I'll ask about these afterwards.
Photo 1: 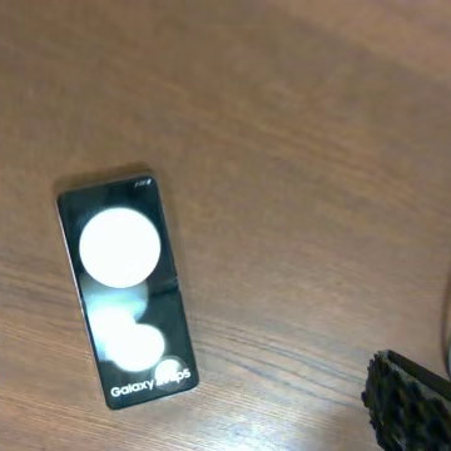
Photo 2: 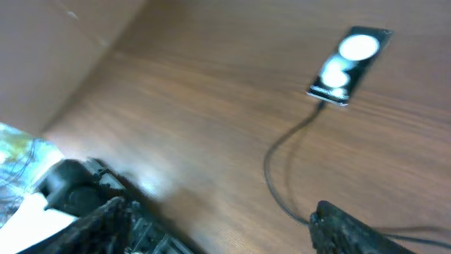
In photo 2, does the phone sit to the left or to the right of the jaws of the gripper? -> right
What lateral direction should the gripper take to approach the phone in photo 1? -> left
